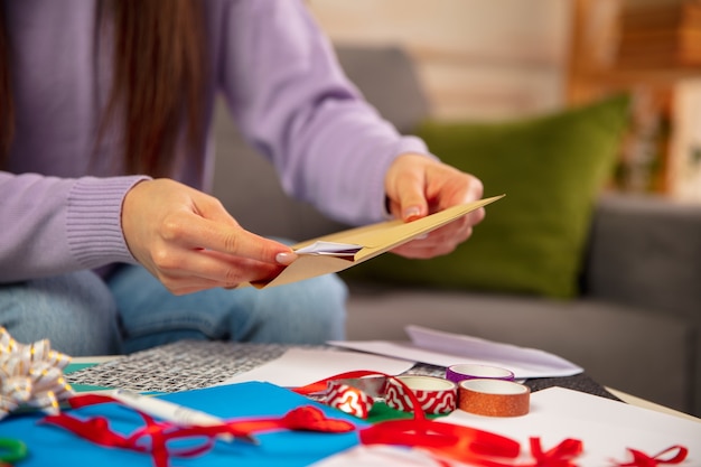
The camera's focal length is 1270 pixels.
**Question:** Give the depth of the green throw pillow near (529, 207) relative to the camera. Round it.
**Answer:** I'd say 1.99 m.

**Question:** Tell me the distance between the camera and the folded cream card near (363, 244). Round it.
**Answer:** I'd say 1.02 m.

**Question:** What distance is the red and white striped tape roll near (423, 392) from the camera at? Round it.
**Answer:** I'd say 0.94 m.

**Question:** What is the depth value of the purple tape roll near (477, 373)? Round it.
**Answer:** It's roughly 1.02 m from the lens.

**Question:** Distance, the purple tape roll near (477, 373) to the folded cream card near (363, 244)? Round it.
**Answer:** About 0.14 m, straight-line.

